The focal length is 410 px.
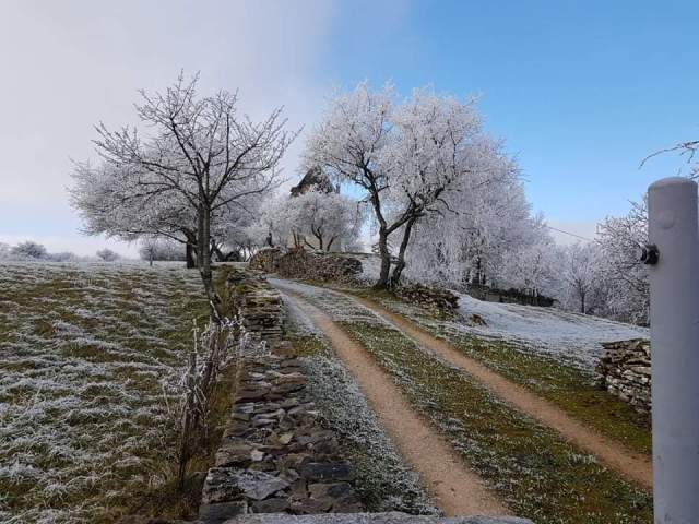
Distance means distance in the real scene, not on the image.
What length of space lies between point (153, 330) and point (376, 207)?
1060 cm

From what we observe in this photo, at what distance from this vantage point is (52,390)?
663cm

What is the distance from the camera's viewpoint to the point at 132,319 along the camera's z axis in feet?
36.1

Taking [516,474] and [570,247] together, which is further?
[570,247]

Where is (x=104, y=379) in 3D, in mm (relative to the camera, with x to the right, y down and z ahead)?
(-4323, 2070, 7293)

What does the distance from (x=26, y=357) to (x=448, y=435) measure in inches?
308

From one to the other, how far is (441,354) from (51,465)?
7578 mm

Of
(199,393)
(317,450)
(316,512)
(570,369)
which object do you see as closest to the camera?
(316,512)

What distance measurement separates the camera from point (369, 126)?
59.1 ft

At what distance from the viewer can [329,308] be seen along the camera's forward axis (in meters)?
14.3

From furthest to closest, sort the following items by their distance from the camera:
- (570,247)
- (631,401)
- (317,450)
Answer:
(570,247) → (631,401) → (317,450)

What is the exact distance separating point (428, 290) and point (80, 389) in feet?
40.0

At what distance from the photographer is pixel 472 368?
29.0 ft

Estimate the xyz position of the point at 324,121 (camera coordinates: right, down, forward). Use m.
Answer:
(-1.15, -6.55, 19.31)

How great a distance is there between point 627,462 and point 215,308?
796 centimetres

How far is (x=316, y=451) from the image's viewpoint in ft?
12.3

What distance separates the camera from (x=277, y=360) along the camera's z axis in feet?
21.2

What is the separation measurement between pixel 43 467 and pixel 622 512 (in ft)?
20.2

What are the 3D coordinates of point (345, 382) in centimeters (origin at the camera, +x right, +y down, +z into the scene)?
(-7, 216, 739)

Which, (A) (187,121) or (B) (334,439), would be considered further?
(A) (187,121)

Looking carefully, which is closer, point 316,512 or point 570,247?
point 316,512

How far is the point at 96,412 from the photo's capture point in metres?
5.97

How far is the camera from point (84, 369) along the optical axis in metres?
7.53
